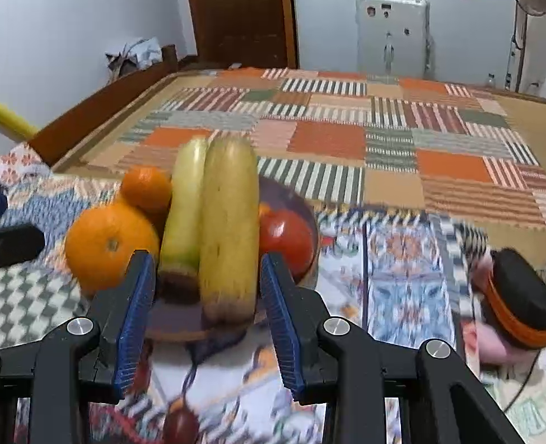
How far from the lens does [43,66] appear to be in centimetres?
126.3

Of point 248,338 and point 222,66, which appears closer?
point 248,338

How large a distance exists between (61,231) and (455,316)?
1.226 ft

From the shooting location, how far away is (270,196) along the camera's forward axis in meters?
0.32

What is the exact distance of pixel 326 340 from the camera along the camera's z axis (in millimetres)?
82

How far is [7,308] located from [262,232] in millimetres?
232

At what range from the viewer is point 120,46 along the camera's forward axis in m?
1.81

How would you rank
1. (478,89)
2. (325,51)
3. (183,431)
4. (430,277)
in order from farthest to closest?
(325,51)
(478,89)
(430,277)
(183,431)

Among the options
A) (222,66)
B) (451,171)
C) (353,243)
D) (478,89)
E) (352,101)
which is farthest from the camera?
(222,66)

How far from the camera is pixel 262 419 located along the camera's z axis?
18.2cm

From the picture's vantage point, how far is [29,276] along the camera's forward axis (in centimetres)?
26.4

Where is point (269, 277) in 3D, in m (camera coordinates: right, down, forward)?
(-0.001, 0.018, 0.109)

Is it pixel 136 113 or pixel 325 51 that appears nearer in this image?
pixel 136 113

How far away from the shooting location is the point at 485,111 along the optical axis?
94.9 centimetres

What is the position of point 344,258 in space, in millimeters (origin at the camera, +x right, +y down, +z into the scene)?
(60, 30, 282)

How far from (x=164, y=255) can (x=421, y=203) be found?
538 mm

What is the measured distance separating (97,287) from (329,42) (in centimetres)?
208.2

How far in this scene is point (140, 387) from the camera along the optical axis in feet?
0.63

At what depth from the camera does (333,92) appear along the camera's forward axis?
3.501 feet

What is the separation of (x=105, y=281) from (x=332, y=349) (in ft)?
0.56

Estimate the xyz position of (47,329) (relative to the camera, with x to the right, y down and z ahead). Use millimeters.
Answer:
(-169, 91, 220)

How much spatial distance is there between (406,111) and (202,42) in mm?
2277

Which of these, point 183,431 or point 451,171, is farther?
point 451,171
